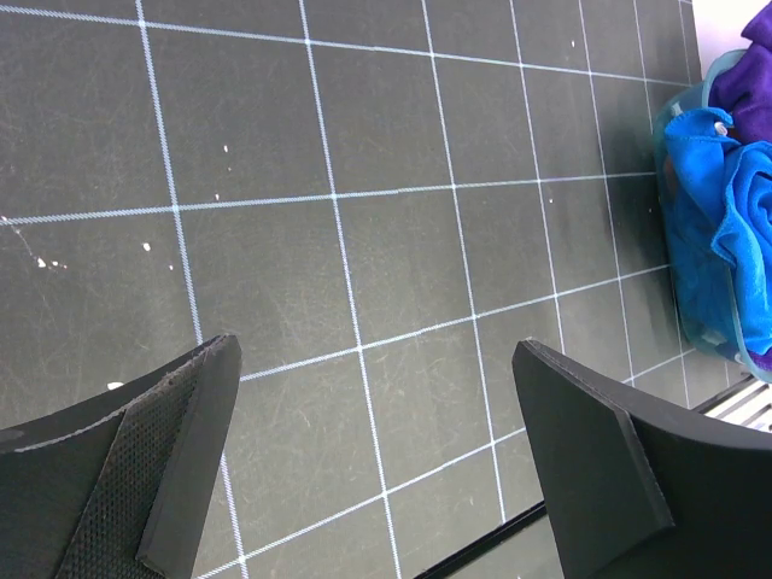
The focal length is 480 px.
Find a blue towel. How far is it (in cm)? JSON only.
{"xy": [717, 217], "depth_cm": 44.6}
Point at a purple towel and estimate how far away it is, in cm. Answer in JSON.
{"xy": [741, 91], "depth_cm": 49.0}
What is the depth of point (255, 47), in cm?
30.6
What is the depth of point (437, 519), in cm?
36.6
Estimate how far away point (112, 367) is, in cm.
25.7
